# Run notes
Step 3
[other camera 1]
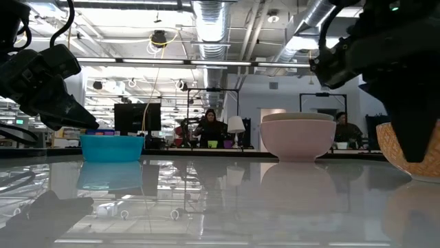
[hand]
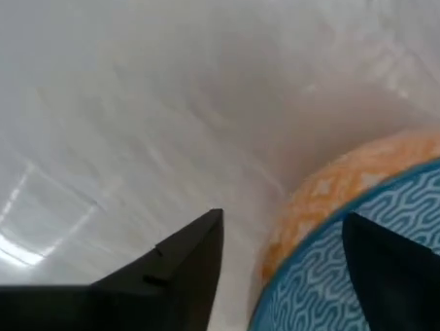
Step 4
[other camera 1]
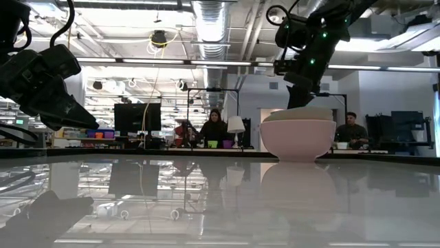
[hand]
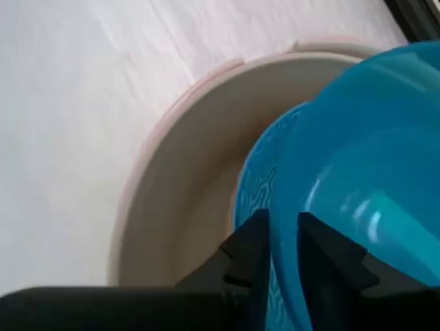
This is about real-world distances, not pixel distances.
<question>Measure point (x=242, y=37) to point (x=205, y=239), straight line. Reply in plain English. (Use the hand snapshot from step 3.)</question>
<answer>Between point (x=242, y=37) and point (x=205, y=239), the distance is 7.4 cm.</answer>
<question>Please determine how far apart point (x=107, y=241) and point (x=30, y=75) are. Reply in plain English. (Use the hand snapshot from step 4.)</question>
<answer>The estimated distance from point (x=30, y=75) to point (x=107, y=241) is 12.9 cm.</answer>
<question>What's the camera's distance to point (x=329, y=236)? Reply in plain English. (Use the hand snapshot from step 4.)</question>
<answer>The distance from the camera to point (x=329, y=236) comes out to 7.9 cm.</answer>
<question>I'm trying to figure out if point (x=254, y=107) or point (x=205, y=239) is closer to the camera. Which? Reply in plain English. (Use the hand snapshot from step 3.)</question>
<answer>In the comparison between point (x=254, y=107) and point (x=205, y=239), the closer to the camera is point (x=205, y=239).</answer>
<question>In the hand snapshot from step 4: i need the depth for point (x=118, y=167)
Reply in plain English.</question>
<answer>The distance from the camera to point (x=118, y=167) comes out to 21.9 cm.</answer>
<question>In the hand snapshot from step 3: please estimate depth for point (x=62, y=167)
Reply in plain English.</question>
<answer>The distance from the camera to point (x=62, y=167) is 13.2 cm.</answer>
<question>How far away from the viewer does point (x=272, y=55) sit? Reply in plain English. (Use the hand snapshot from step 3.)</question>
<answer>Point (x=272, y=55) sits 11.6 cm from the camera.</answer>
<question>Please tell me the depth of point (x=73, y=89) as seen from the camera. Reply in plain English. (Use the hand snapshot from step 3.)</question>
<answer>The z-distance from the camera to point (x=73, y=89) is 12.2 cm.</answer>
